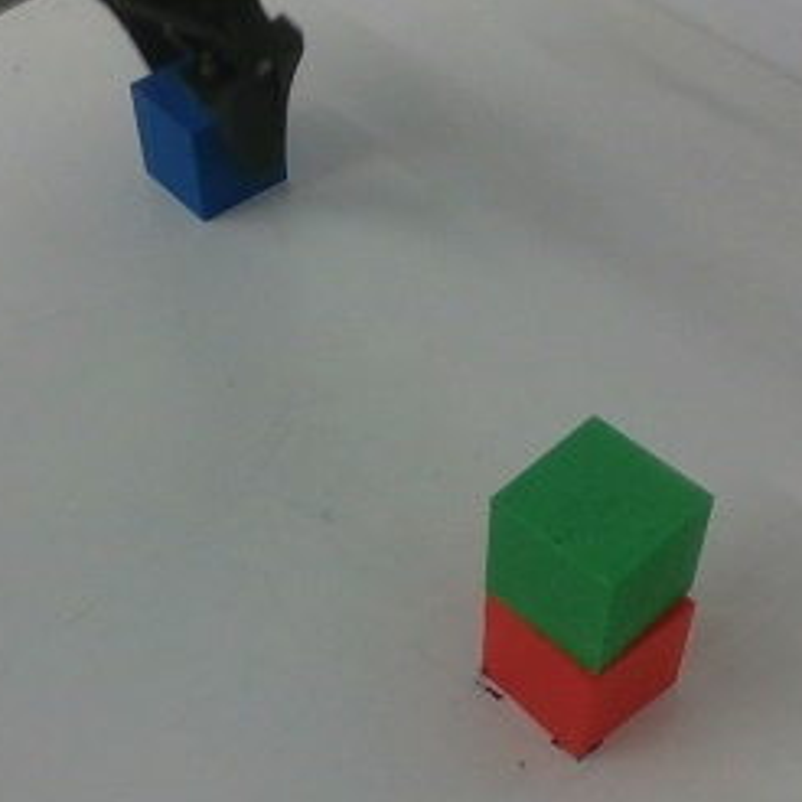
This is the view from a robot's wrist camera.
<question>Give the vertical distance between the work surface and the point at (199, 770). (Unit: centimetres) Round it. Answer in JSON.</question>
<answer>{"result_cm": 0}</answer>
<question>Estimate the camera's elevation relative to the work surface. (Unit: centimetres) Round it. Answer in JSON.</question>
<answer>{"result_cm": 47}</answer>
